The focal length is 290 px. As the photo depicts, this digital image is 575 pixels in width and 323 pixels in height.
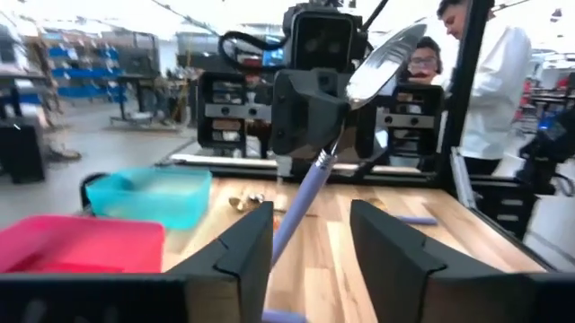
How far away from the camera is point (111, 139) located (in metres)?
4.43

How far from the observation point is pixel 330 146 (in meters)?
0.17

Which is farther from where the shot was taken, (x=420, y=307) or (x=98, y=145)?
(x=98, y=145)

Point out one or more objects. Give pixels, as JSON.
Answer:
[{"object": "silver bowl", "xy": [386, 49]}, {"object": "purple-handled spoon", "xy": [305, 193]}]

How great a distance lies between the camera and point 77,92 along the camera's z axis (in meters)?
4.63

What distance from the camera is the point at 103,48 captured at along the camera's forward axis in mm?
4463

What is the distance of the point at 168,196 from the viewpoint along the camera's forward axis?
0.48m

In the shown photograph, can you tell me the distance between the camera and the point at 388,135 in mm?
232

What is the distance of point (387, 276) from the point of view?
0.08 metres

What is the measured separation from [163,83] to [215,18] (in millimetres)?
1319

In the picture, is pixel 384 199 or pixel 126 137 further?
pixel 126 137

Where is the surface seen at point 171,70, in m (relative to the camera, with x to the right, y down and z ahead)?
(-1.867, -1.487, 4.575)

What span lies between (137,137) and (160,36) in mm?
1601

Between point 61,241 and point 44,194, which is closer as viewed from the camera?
point 61,241

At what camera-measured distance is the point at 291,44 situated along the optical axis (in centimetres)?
23.0

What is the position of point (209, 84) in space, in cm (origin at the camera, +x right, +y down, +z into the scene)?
(-5.7, -5.7, 20.8)

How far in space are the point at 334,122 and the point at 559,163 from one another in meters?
0.87

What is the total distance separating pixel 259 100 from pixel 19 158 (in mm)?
3628
